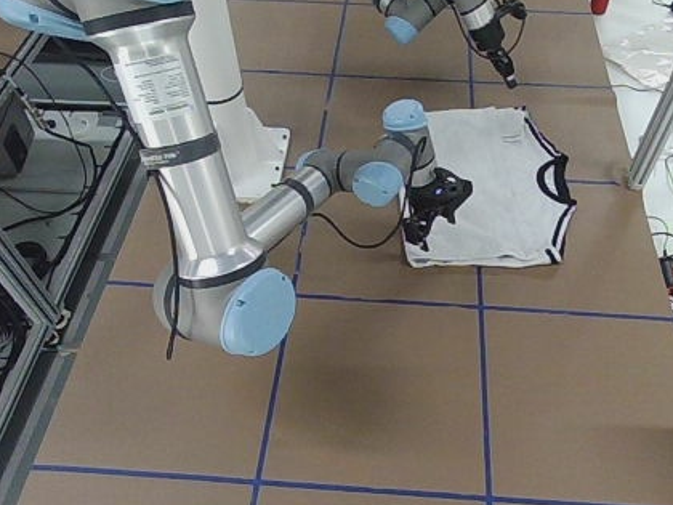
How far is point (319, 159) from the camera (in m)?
1.069
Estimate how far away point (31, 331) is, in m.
2.056
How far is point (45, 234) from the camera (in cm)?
231.2
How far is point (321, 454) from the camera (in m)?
1.052
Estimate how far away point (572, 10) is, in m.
1.934
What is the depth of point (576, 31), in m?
1.855
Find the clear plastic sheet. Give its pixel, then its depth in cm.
(651, 48), 197.0 cm
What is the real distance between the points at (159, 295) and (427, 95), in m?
1.126
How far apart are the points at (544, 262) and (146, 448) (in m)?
0.890
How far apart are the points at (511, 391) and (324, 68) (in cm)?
113.2
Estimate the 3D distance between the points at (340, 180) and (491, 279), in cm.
41.7
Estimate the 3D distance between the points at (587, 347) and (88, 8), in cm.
99.9
